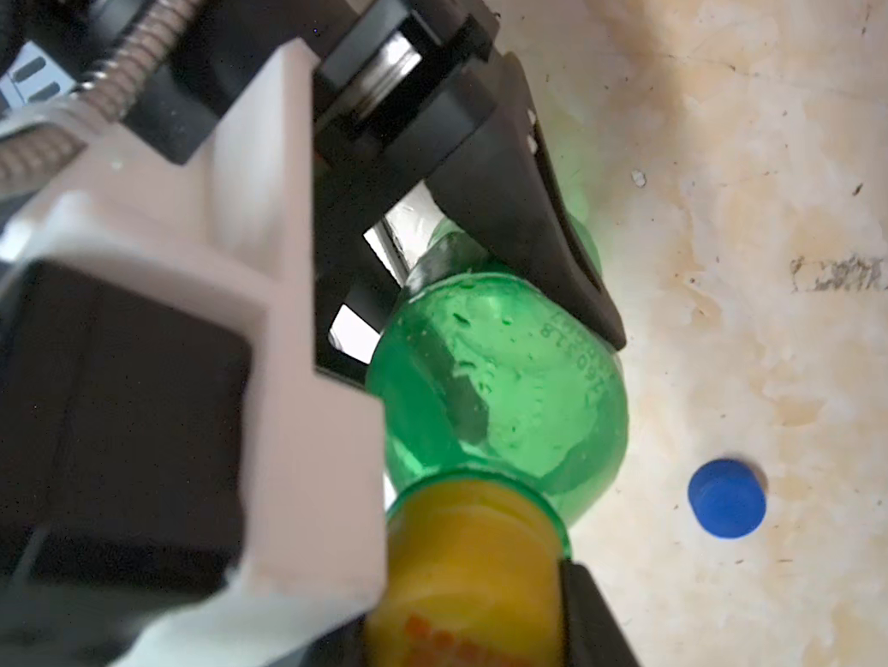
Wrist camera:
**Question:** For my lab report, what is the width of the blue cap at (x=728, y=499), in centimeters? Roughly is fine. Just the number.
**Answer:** 3

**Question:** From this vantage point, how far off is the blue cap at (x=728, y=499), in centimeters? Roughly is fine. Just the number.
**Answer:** 26

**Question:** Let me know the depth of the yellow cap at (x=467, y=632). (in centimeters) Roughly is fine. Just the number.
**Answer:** 8

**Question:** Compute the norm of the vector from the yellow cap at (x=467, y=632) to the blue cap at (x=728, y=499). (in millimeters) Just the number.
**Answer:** 226

